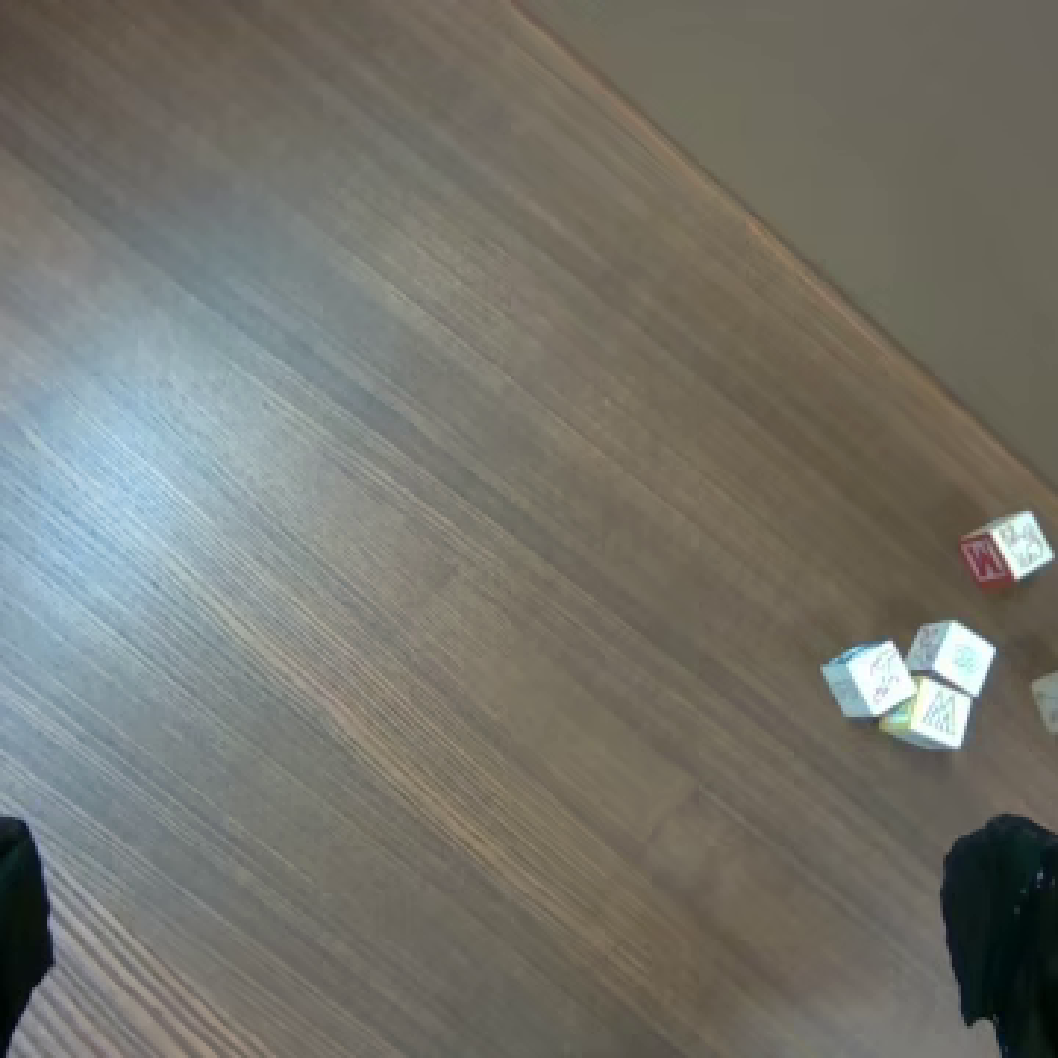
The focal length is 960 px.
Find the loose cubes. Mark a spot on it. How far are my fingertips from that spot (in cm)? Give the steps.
Where the fingertips would meet: pixel (506, 869), depth ≈ 9.5 cm
Loose cubes: pixel (947, 674), depth ≈ 50.0 cm
Ahead = object depth - fingertip depth = 50.0 - 9.5 = 40.5 cm
Right of the fingertips ≈ 22.8 cm
Down from the fingertips ≈ 4.1 cm
Distance = √(ahead² + right² + down²) = √(40.5² + 22.8² + 4.1²) = 46.7 cm
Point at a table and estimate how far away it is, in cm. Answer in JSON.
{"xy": [160, 442], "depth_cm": 47.2}
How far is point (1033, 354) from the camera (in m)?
0.527
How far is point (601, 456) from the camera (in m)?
0.519
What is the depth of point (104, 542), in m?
0.456
